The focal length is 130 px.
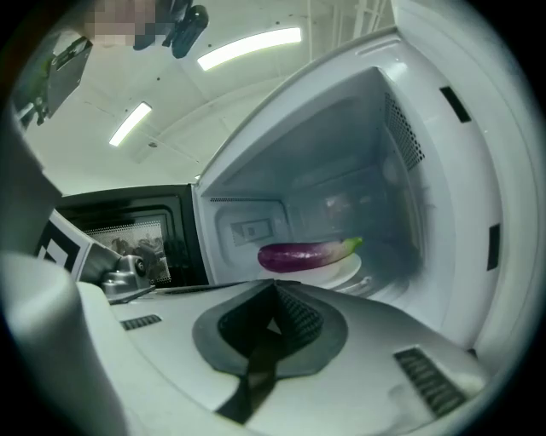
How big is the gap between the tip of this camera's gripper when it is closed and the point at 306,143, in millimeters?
149

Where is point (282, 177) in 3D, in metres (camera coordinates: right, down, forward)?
(0.017, -0.075, 0.247)

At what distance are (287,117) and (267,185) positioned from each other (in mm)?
179

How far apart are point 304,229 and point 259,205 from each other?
6.09 inches

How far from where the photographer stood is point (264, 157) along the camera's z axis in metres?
0.147

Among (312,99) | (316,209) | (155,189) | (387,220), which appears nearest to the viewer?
(312,99)

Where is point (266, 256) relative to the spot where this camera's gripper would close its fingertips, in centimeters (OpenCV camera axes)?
(-0.4, 1.0, 8.4)

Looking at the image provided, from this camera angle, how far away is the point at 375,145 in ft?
0.482

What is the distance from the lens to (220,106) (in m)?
2.062

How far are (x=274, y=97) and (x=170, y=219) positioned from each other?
0.235 metres

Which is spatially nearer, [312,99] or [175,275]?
[312,99]

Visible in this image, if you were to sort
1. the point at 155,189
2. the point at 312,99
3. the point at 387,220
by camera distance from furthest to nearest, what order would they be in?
the point at 387,220 > the point at 155,189 > the point at 312,99

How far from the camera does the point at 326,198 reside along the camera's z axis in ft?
1.076

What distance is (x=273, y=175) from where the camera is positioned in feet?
0.731

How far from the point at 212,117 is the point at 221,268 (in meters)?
3.320

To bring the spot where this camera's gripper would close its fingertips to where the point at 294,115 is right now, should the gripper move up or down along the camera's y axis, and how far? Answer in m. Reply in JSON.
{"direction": "up", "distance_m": 0.134}

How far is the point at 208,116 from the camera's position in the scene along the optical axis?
221.5cm

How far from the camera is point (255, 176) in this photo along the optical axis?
0.203 meters

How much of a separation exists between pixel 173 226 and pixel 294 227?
319 mm

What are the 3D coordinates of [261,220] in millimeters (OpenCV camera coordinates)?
(-35, 13, 357)

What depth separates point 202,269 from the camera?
0.663 feet

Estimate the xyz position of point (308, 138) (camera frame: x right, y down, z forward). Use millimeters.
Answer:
(37, -85, 126)

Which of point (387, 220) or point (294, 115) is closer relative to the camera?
point (294, 115)

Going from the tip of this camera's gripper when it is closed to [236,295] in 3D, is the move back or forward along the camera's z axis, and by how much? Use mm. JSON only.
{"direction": "back", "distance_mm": 32}

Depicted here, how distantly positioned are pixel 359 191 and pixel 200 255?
14.17 inches

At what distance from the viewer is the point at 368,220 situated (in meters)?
0.263

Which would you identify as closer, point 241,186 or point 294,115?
point 294,115
